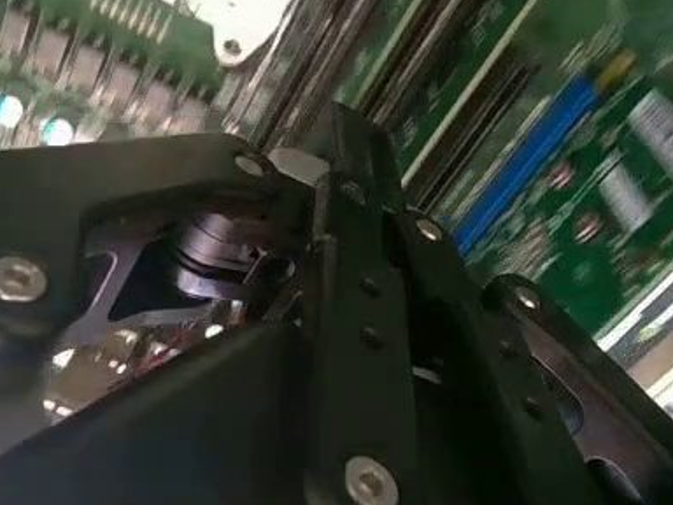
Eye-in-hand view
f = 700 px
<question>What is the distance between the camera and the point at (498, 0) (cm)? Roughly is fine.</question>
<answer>Looks like 16 cm.</answer>
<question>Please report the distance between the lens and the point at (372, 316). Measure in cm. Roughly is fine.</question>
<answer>I'd say 9 cm.</answer>
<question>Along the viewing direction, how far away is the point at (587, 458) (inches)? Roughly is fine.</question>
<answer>I'd say 4 in.</answer>
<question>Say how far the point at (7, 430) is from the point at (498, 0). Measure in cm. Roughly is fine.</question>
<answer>It's about 14 cm.</answer>
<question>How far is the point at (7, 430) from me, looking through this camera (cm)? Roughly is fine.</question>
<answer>Approximately 7 cm.</answer>
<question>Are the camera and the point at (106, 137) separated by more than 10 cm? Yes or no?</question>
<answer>Yes</answer>
